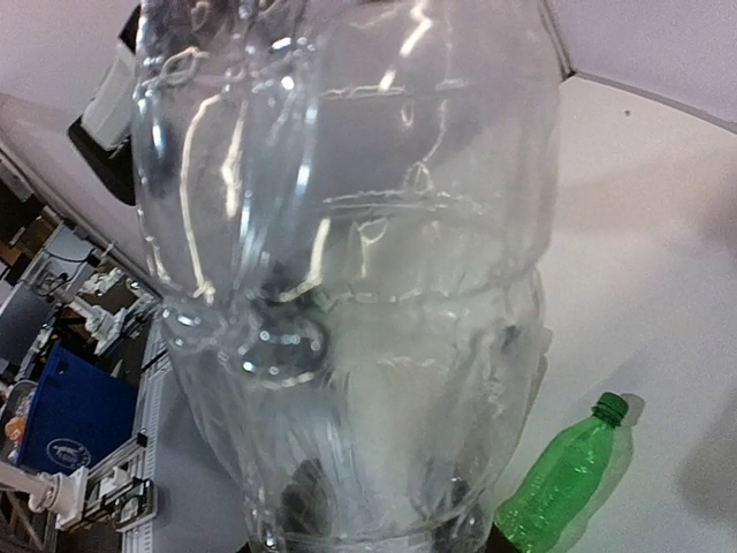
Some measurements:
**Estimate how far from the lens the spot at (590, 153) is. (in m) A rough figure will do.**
0.53 meters

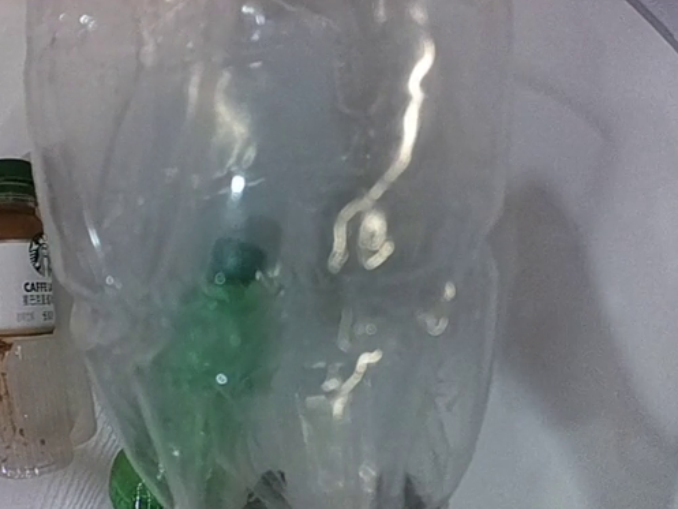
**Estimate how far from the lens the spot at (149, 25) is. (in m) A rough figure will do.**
0.27 meters

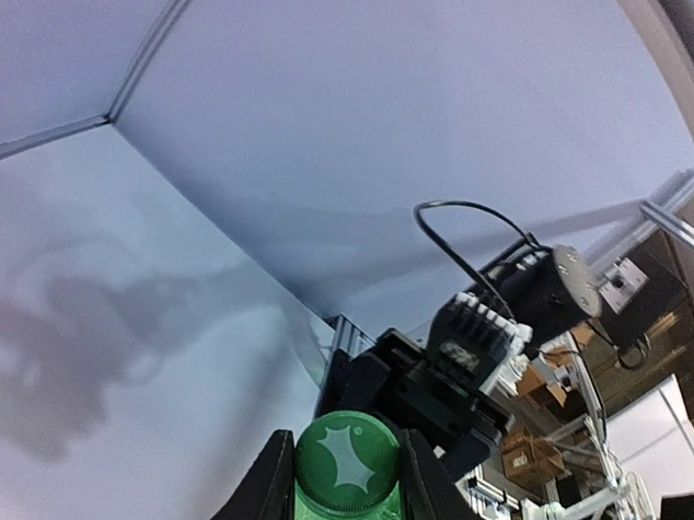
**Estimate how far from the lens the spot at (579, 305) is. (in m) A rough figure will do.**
0.20 meters

